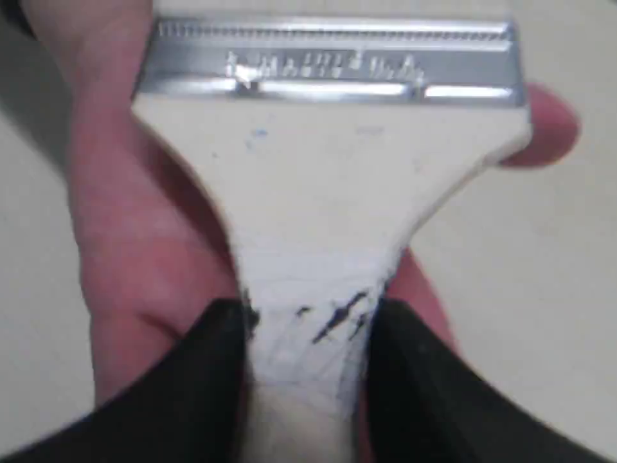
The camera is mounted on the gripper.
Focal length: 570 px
What's the distance from my viewpoint to the surface at (x=306, y=258)?
(1) 443 millimeters
(2) 929 millimeters
(3) 212 millimeters
(4) 101 millimeters
=> (4)
I want to know how far the surface at (x=279, y=294) is from the camera.
(1) 195 millimeters
(2) 51 millimeters
(3) 26 millimeters
(4) 100 millimeters
=> (4)
Which is the closer of the two, the surface at (x=524, y=272) or the paintbrush at (x=328, y=174)?
(1) the paintbrush at (x=328, y=174)
(2) the surface at (x=524, y=272)
=> (1)
Would you say the surface at (x=344, y=204) sits under 50 millimeters away from the camera?
(1) Yes
(2) No
=> (2)
What's the distance from my viewpoint to the surface at (x=207, y=157)?
(1) 206 millimeters
(2) 28 millimeters
(3) 55 millimeters
(4) 106 millimeters
=> (4)
From where this photo was taken, how far away is the surface at (x=240, y=433)?
(1) 54 millimeters
(2) 27 millimeters
(3) 14 millimeters
(4) 107 millimeters
=> (4)
